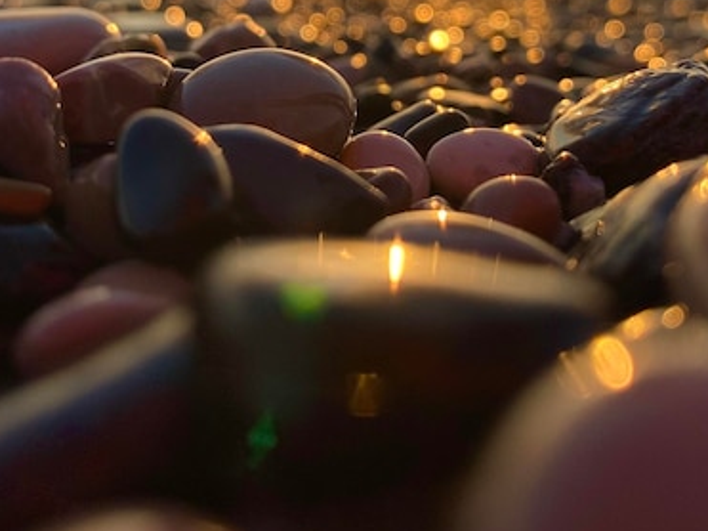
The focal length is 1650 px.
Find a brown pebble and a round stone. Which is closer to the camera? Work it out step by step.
Brown pebble: pixel (271, 96), depth ≈ 25.5 cm
Round stone: pixel (466, 235), depth ≈ 19.9 cm
Depths: 19.9 < 25.5
Answer: round stone
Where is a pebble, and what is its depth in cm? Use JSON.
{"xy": [363, 388], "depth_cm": 16.6}
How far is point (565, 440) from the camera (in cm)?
15.3
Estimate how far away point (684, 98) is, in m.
0.258
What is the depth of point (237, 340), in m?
0.170
